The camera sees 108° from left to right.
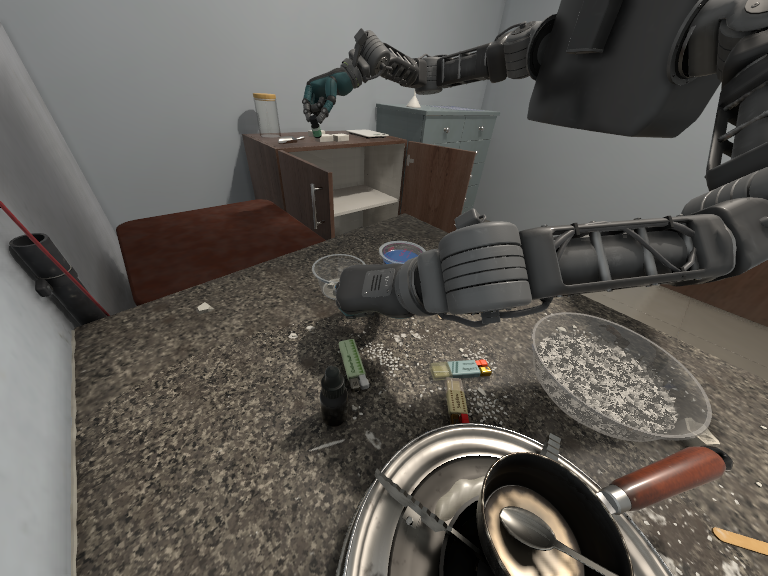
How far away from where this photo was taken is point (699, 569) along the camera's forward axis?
8.89 inches

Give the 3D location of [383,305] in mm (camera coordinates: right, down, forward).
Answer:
(-1, 20, 313)

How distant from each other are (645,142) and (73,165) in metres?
2.997

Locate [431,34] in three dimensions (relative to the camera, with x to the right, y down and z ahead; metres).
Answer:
(0.317, -1.689, 1.851)

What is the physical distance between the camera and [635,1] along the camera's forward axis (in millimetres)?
502

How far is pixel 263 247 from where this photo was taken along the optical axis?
2.467 ft

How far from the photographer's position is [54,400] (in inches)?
10.71

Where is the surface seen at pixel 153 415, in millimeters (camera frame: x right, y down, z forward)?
(-246, 136, 296)

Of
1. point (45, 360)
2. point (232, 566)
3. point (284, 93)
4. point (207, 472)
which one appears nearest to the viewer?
point (232, 566)

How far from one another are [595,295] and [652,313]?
31.5 cm

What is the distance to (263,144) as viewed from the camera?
1261 mm

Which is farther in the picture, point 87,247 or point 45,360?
point 87,247

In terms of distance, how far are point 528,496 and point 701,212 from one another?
1.070 ft

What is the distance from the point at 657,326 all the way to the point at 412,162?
1.757 meters

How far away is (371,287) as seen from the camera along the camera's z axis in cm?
32.2

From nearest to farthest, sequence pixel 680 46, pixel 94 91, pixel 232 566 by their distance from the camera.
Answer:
pixel 232 566 → pixel 680 46 → pixel 94 91

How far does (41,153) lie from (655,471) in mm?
1160

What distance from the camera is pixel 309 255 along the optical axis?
586mm

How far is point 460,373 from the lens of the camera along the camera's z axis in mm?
354

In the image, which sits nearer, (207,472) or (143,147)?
(207,472)

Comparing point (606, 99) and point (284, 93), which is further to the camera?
point (284, 93)

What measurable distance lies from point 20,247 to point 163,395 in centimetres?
23.1

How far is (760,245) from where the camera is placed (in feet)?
0.860
